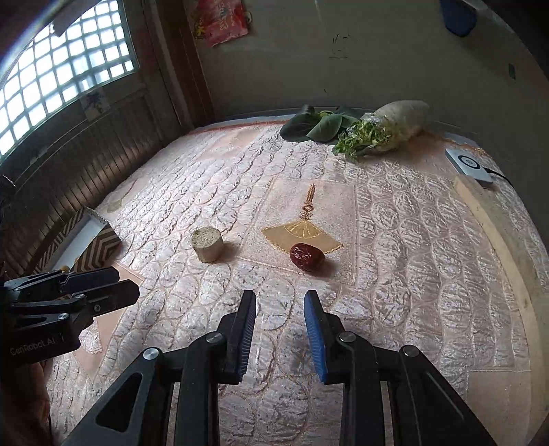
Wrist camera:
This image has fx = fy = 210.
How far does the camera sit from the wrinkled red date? 15.5 centimeters from the camera.
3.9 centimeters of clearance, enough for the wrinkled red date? Yes.
